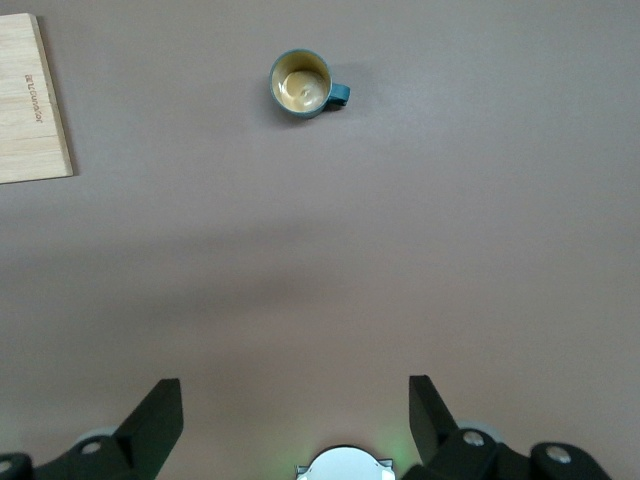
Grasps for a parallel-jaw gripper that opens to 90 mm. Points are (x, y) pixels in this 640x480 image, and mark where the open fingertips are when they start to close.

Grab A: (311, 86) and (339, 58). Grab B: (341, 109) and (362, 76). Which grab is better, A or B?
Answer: A

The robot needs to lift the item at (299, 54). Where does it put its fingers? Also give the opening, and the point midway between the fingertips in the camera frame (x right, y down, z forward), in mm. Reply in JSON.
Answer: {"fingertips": [[308, 82], [335, 52]], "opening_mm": 56, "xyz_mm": [-1, -250, 553]}

